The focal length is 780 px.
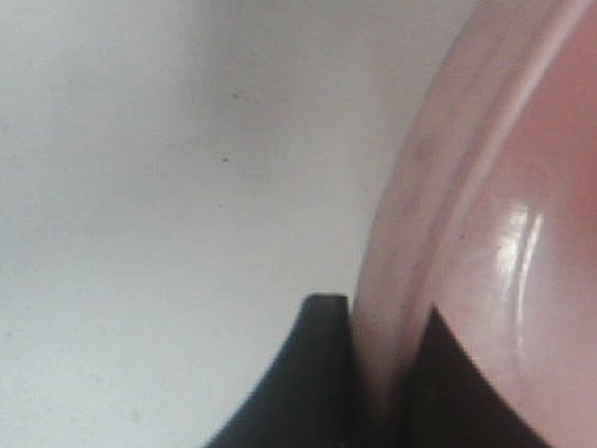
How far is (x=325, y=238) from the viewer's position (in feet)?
0.657

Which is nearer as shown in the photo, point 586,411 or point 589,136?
point 589,136

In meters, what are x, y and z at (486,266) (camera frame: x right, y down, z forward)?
(0.027, 0.006, 0.113)

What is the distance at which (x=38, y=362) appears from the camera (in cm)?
18.6

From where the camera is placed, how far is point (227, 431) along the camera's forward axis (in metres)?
0.082

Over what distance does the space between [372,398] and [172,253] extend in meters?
0.098

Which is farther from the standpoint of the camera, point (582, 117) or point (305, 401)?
point (582, 117)

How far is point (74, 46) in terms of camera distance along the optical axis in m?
0.165

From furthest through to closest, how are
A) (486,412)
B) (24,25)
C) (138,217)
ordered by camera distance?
1. (138,217)
2. (24,25)
3. (486,412)

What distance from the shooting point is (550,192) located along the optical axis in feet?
0.367

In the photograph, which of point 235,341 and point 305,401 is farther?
point 235,341

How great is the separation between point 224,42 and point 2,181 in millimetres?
55

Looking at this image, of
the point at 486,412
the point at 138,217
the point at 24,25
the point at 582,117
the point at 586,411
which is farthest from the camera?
the point at 138,217

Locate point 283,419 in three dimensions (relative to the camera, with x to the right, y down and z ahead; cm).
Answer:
(-0.1, 2.0, 8.3)

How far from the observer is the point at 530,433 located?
0.262 ft

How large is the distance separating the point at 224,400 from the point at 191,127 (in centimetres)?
7.2

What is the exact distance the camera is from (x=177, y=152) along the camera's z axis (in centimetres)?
18.0

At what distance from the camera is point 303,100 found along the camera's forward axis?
186 mm

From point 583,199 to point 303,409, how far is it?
56 millimetres

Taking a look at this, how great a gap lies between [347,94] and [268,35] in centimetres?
2.5

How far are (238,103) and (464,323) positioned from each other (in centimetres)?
8.7

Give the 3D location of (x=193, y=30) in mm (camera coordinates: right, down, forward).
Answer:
(-23, -43, 171)

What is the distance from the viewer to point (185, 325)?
0.195 meters
